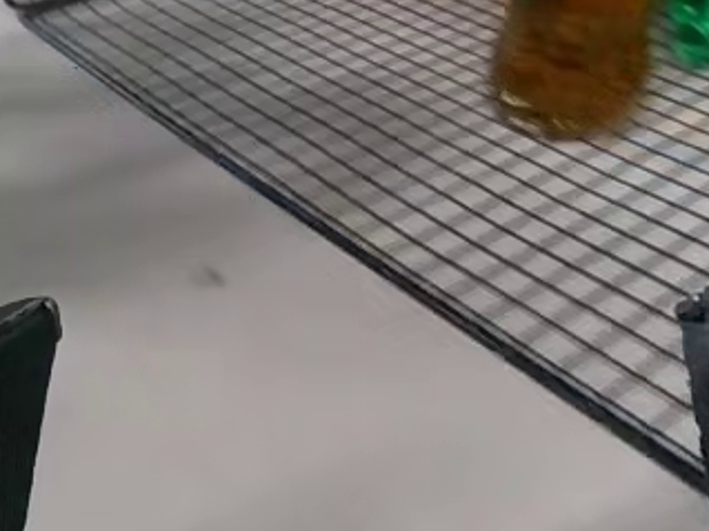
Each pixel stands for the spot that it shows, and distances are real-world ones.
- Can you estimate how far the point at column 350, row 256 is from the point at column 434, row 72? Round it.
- 13 cm.
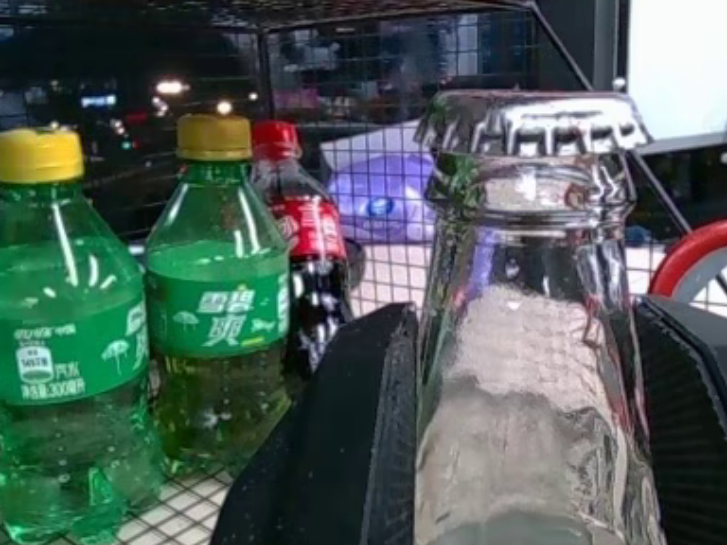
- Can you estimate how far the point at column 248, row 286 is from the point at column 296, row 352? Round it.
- 8 cm.
